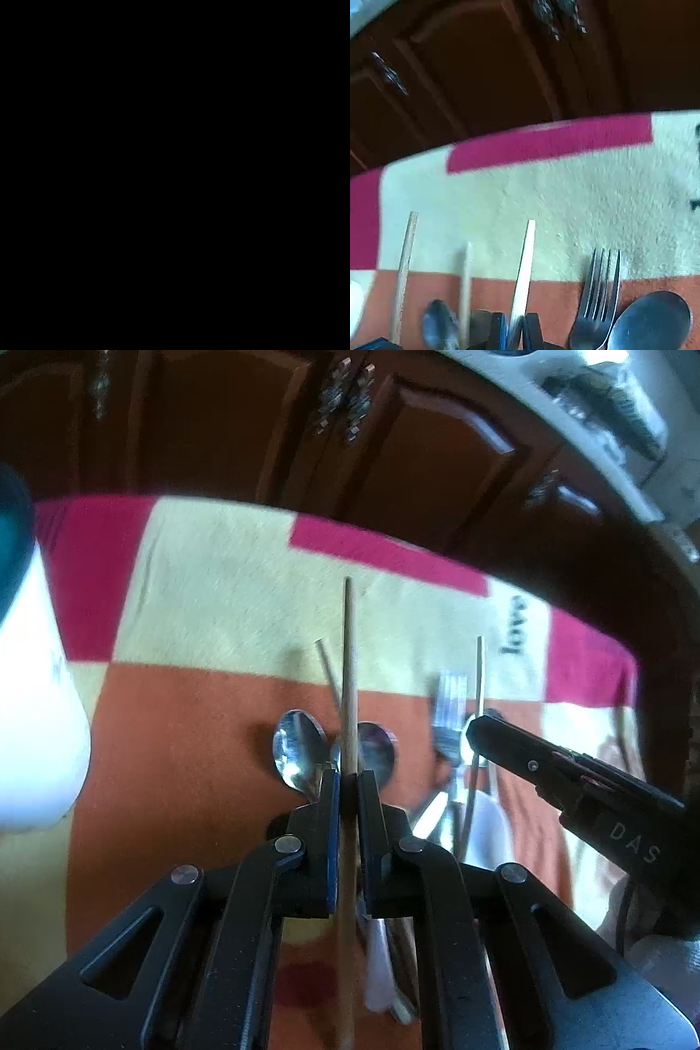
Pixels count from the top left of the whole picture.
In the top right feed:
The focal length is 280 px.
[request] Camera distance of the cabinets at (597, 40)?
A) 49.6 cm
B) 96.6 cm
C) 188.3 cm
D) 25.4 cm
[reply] A) 49.6 cm
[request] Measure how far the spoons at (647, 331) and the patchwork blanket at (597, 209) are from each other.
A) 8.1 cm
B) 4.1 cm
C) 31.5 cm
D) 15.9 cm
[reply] A) 8.1 cm
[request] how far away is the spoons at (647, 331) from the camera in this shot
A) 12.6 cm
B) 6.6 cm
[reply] A) 12.6 cm
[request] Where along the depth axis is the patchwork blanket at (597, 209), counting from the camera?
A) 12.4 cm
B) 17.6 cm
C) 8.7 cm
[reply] B) 17.6 cm
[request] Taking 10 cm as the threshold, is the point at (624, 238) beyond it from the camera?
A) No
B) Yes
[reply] B) Yes
